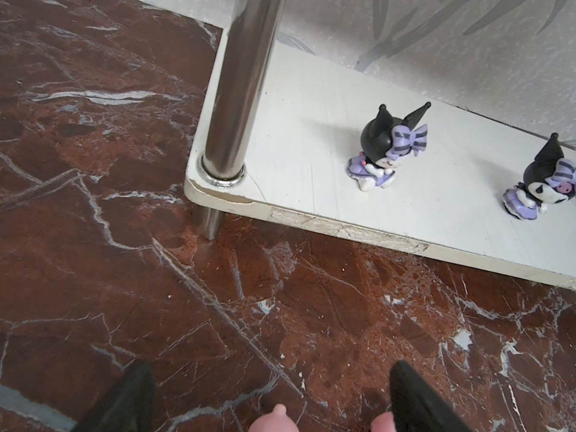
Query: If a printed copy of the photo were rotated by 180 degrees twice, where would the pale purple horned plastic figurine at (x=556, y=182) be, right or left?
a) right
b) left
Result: a
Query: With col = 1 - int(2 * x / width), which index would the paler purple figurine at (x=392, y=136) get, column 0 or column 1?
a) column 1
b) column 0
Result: b
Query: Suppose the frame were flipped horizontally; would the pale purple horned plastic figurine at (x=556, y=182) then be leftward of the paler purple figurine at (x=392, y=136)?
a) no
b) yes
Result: b
